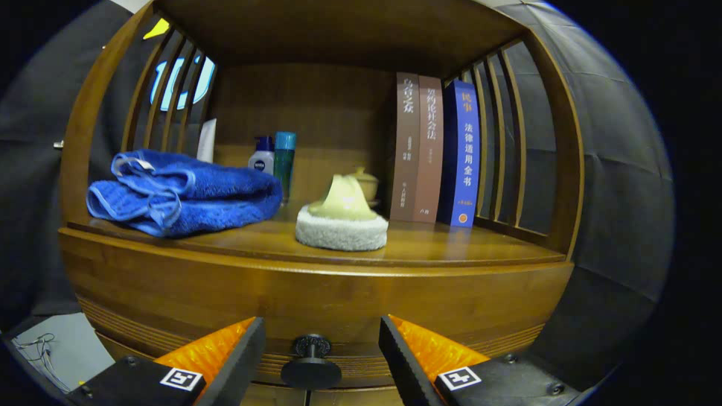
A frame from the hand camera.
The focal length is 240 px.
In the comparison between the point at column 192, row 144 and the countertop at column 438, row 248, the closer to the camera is the countertop at column 438, row 248.
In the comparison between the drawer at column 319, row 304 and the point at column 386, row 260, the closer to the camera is the drawer at column 319, row 304.
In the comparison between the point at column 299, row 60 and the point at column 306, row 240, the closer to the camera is the point at column 306, row 240.
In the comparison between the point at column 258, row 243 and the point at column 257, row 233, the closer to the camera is the point at column 258, row 243.
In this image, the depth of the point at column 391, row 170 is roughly 378 mm.
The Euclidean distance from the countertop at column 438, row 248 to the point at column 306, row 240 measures 114 mm.
